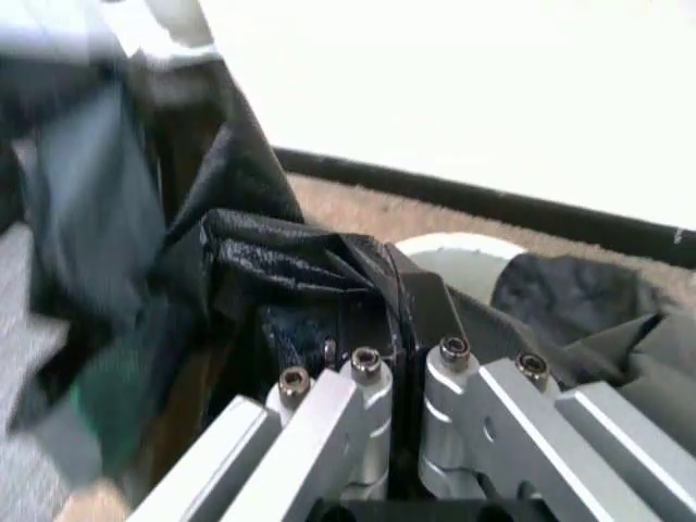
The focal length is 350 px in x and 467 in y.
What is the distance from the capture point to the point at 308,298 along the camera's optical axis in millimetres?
121

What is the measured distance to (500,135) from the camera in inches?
21.10

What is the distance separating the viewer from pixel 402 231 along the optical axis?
65.0cm

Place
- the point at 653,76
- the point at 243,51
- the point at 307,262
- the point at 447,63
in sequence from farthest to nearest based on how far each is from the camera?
the point at 243,51, the point at 447,63, the point at 653,76, the point at 307,262

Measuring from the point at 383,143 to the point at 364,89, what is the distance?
0.283ft

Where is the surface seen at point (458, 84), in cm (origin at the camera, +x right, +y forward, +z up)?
(16.9, 52.0, 19.5)

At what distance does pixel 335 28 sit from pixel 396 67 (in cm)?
10.8

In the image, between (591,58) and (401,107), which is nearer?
(591,58)

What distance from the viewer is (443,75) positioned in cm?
52.3

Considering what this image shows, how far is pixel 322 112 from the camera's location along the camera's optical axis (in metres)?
0.688

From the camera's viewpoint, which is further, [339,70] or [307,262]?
[339,70]

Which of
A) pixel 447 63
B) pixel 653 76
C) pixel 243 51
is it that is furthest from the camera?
pixel 243 51

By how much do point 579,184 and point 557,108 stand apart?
0.348 ft

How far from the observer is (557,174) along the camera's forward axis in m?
0.530

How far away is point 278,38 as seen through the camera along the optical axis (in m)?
0.626

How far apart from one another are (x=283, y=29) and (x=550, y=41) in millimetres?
413

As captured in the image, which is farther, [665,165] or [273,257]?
[665,165]

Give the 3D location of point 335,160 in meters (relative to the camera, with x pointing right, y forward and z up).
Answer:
(-0.017, 0.739, 0.157)

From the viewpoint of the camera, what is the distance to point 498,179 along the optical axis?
586 mm

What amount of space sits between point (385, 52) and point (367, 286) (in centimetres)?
49.9

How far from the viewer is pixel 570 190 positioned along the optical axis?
537 millimetres

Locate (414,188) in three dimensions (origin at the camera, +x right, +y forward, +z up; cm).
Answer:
(13.5, 67.5, 10.4)

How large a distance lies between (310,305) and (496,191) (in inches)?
21.95
